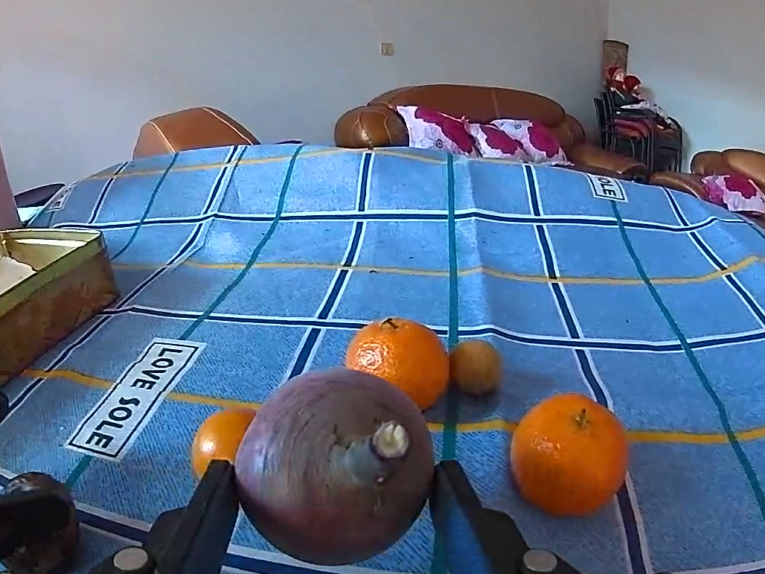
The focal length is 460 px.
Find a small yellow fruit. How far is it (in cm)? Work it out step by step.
Position in the image: (472, 367)
Opposite edges: (476, 339), (476, 396)
Size in the image = 396 - 339 = 57 px
Physical size ≈ 2.5 cm
Depth = focal length × physical size / size in the image = 460 × 2.5 / 57 = 20.2 cm
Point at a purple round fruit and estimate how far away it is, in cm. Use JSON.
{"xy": [335, 467], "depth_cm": 9.5}
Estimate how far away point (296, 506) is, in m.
0.096
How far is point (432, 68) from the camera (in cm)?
262.4
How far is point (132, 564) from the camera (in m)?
0.072
